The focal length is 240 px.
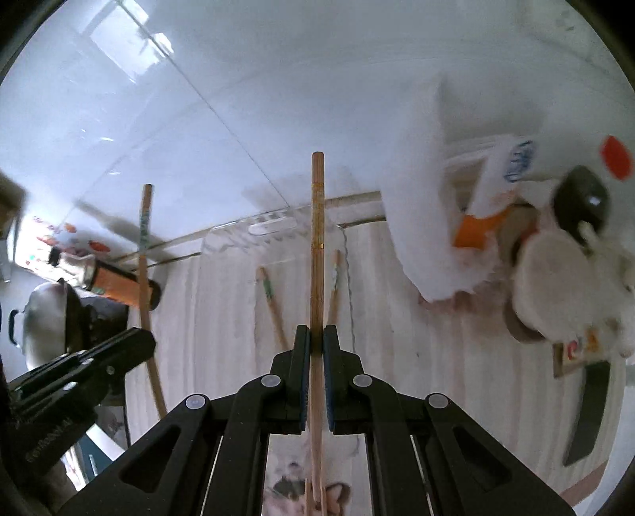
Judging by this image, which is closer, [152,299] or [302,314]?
[302,314]

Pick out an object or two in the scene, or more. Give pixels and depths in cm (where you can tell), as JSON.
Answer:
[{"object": "plain wooden chopstick", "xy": [318, 254], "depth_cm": 11.6}, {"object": "metal pot", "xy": [44, 318]}, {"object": "white bag", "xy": [421, 206]}]

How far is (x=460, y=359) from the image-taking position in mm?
219

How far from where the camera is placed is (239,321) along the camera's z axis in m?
0.32

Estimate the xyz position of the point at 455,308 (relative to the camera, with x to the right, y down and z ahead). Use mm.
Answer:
(150, 45, 235)

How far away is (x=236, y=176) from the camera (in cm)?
21.3

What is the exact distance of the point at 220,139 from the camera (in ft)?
0.55

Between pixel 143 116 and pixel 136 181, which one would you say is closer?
pixel 143 116

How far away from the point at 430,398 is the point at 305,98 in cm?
17.9

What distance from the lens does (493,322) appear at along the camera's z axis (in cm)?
21.5

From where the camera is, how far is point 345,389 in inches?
2.86

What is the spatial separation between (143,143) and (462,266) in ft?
0.98

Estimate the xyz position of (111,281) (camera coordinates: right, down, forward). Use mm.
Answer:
(-351, 24, 306)

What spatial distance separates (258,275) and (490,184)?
0.29 meters

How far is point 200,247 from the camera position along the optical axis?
1.121ft

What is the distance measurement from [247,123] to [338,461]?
1.160 ft

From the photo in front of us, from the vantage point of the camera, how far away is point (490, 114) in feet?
0.41

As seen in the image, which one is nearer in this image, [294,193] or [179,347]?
[294,193]
